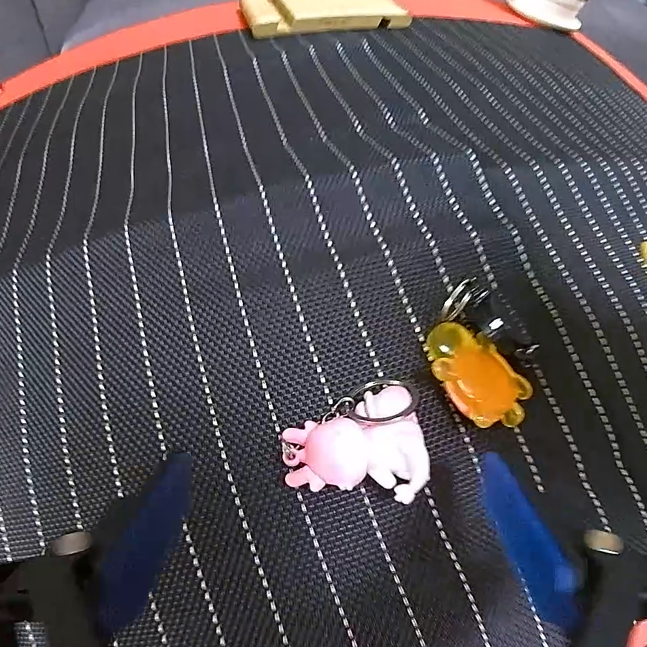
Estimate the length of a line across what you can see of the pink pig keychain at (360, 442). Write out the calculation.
Real size ~ 4.4 cm
Opposite edges: (281, 442), (424, 442)
Size in pixels = 424 - 281 = 143 px
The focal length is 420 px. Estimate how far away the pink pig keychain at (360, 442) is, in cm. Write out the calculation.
Depth = focal length * real size / size in pixels = 420 * 4.4 / 143 = 12.9 cm
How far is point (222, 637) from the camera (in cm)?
10.7
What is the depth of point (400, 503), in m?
0.130
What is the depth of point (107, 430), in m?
0.132
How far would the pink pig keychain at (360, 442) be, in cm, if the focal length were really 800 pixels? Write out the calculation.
Depth = focal length * real size / size in pixels = 800 * 4.4 / 143 = 24.6 cm
